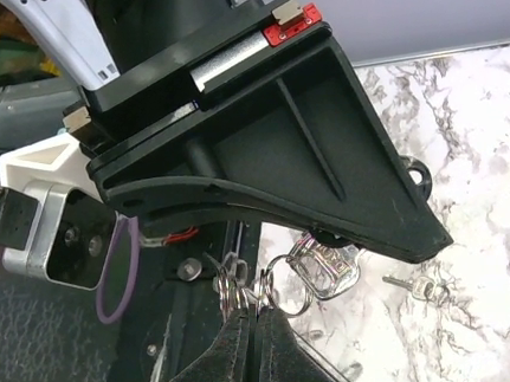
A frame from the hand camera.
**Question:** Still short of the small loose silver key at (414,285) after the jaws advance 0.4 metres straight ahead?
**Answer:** no

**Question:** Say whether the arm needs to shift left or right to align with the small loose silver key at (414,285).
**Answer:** right

